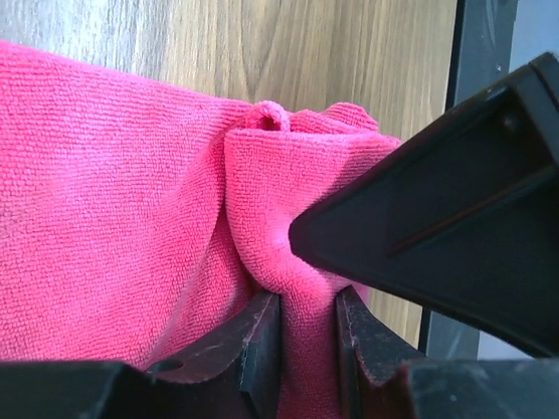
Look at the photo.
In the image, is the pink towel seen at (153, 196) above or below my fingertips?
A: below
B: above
B
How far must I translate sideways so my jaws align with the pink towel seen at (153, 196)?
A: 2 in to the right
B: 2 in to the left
B
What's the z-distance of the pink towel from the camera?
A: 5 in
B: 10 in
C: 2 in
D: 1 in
A
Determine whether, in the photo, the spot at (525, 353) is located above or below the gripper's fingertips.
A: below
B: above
A
